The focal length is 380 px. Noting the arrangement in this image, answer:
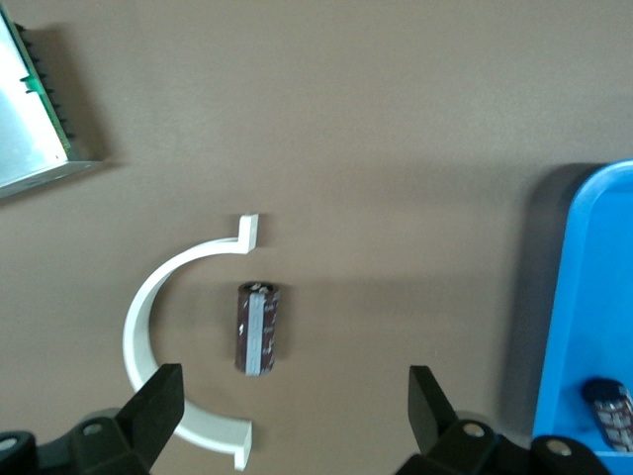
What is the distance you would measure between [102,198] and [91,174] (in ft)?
0.059

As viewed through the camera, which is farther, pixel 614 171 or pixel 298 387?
pixel 298 387

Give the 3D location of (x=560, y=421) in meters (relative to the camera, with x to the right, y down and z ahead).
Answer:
(0.196, 0.146, 0.309)

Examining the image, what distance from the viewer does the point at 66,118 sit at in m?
0.263

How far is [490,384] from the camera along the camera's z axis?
0.306m

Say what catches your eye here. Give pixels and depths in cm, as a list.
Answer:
- brown electrolytic capacitor [258, 329]: 26.6 cm
- white C-shaped clamp [137, 327]: 27.9 cm

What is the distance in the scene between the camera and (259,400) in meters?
0.311

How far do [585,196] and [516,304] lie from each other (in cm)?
9.3

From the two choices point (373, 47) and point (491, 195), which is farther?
point (491, 195)

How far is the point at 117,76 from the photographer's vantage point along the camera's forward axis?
25.8 centimetres

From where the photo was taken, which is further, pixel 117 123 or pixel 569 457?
pixel 117 123

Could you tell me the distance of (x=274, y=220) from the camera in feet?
0.916

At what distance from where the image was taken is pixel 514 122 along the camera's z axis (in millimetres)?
263

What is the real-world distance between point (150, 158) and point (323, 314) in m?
0.169

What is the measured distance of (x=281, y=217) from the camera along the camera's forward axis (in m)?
0.278

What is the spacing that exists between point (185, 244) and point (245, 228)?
58 millimetres

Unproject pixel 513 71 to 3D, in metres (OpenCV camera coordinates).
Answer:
(0.131, -0.115, 0.256)

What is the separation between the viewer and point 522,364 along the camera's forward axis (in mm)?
302
